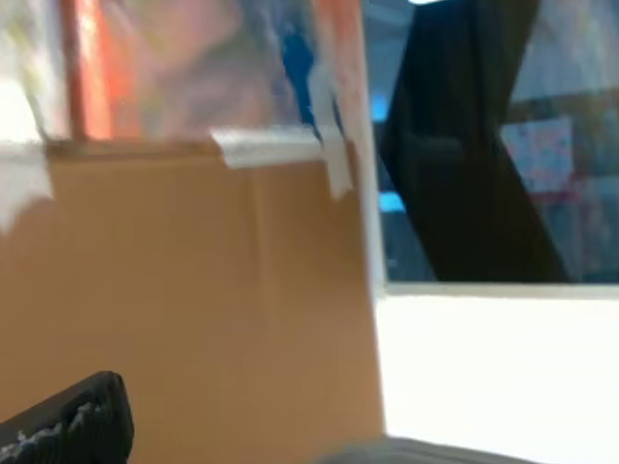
Query: I'm trying to figure out if the spot at pixel [304, 457] or the spot at pixel [144, 440] is closer to the camera. Which?
Result: spot at pixel [144, 440]
Query: If I drew a straight line from the spot at pixel [368, 82] to the spot at pixel [420, 272], how long would it be (cm)? Digits only.
Result: 30.5
Query: How long would a straight line from the spot at pixel [144, 440] to the spot at pixel [4, 362] be (cm)? Digits only.
Result: 16.1
Query: please estimate depth for the spot at pixel [368, 82]
Use cm. Digits only.
Result: 92.7
Query: Say the depth of the spot at pixel [38, 399]. Use cm. Digits only.
Result: 55.3
Query: Estimate depth: the spot at pixel [420, 272]. Use cm. Digits only.
Result: 92.3
Query: quick q: the spot at pixel [4, 362] under 78 centimetres from the cam? (Y/N)
Result: Y
